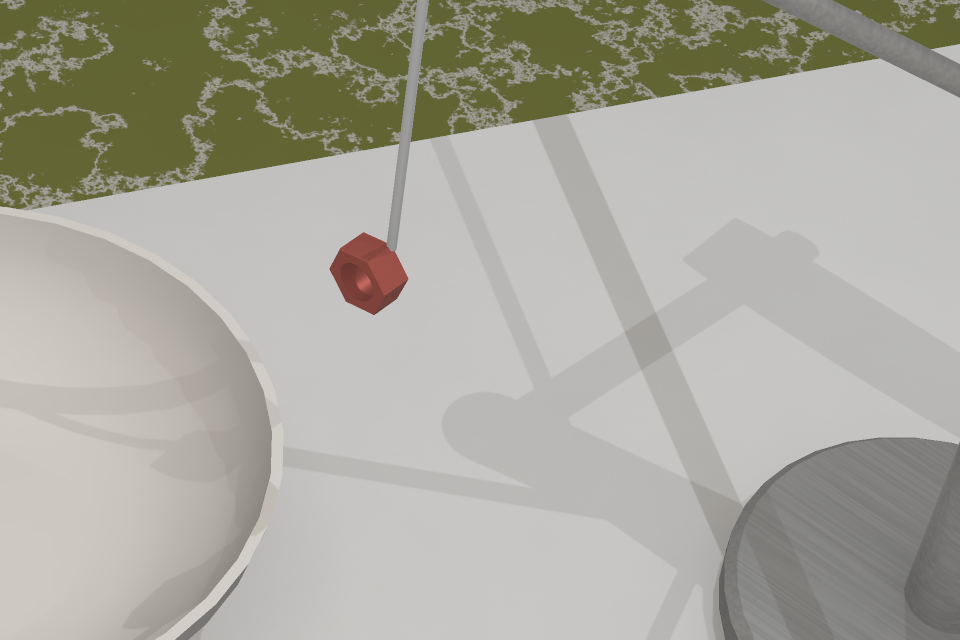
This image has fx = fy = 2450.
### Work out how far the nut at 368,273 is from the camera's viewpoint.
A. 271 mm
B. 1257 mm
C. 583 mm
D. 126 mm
C. 583 mm

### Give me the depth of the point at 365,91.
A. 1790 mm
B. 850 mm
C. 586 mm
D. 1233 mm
A. 1790 mm

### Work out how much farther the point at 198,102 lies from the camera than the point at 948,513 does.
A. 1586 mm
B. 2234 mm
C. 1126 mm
C. 1126 mm

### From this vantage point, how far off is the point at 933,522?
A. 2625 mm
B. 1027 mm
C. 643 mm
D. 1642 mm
C. 643 mm

